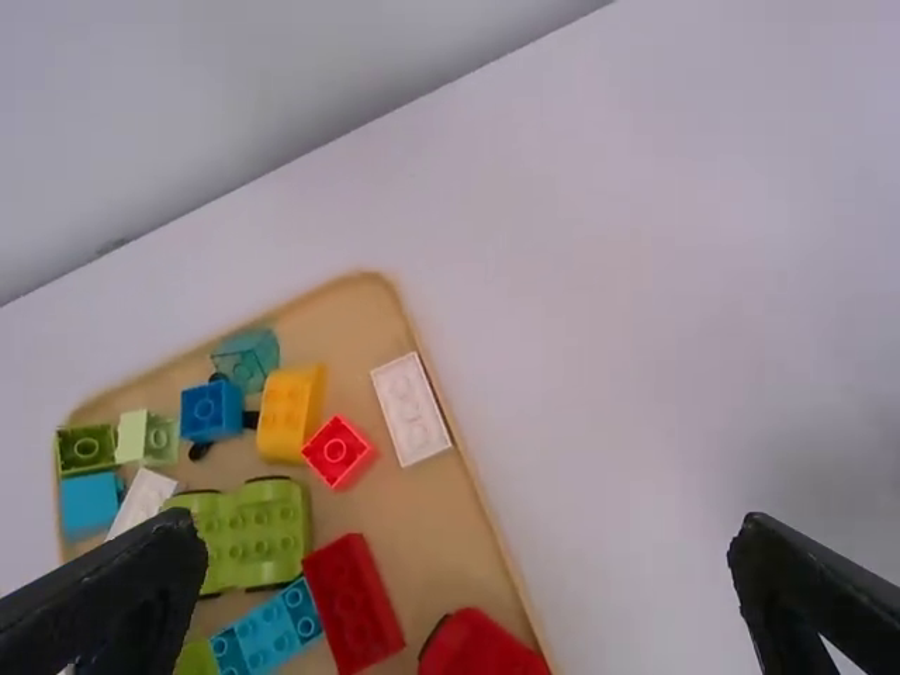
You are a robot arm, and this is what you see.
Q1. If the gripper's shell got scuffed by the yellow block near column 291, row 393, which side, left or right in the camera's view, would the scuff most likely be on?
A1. left

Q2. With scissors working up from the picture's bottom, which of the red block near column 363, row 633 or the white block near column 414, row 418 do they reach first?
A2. the red block

